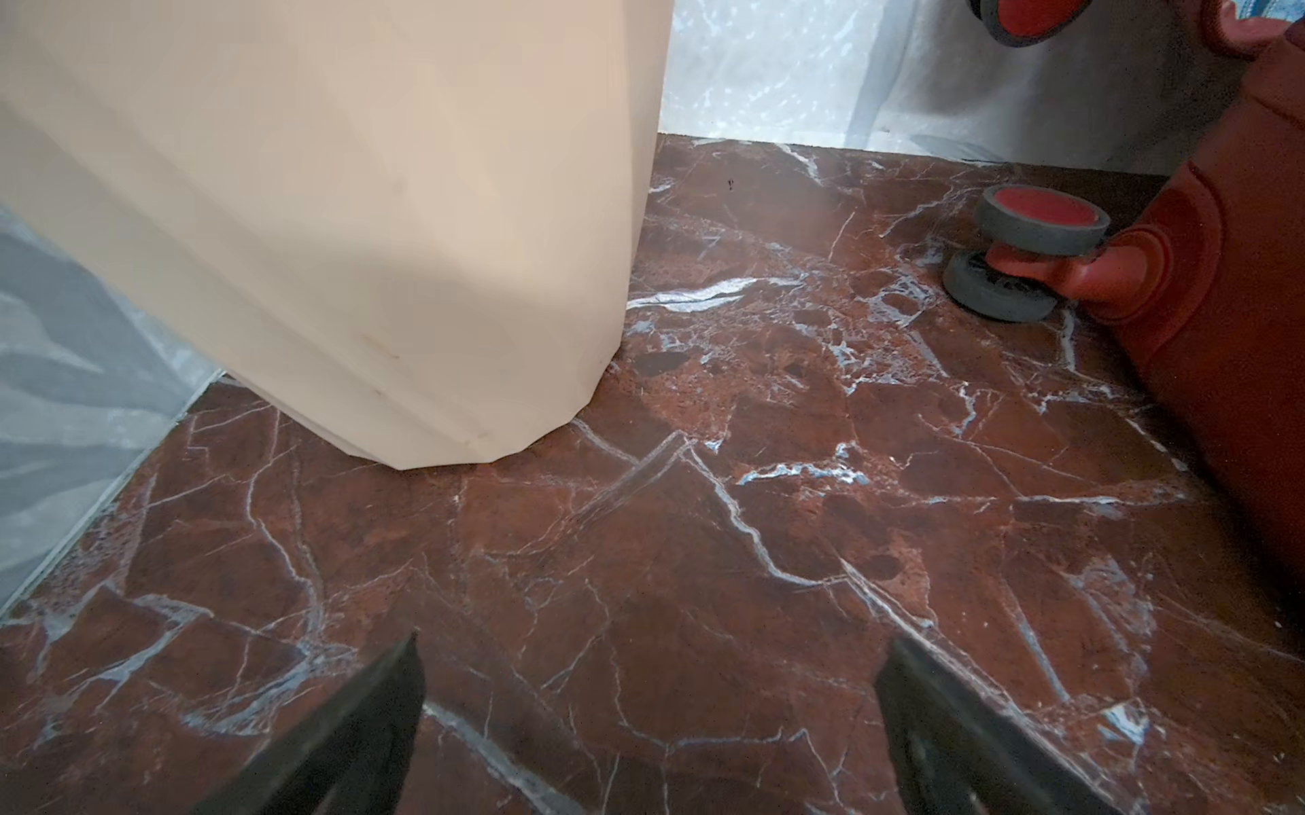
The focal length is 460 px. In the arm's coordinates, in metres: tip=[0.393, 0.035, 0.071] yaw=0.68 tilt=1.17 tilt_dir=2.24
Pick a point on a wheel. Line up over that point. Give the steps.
Wheel: at (1035, 219)
Going straight down, the gripper lands at: (647, 713)
Error right in the picture ≈ 0.185 m
Error up in the picture ≈ 0.180 m
Picture right, in the arm's axes = (cos(yaw), sin(yaw)) = (cos(0.68), sin(0.68)) = (0.778, 0.629)
Picture up, in the arm's axes = (-sin(yaw), cos(yaw)) = (-0.629, 0.778)
Move = error right * picture right + error up * picture up = 0.185 * (0.778, 0.629) + 0.180 * (-0.629, 0.778) = (0.031, 0.256) m
New position = tip + move = (0.393, 0.035) + (0.031, 0.256) = (0.424, 0.291) m
Length of the move = sqrt(0.031^2 + 0.256^2) = 0.258 m
Already lined up (within 0.02 m)? 0.258 >= 0.02, so no
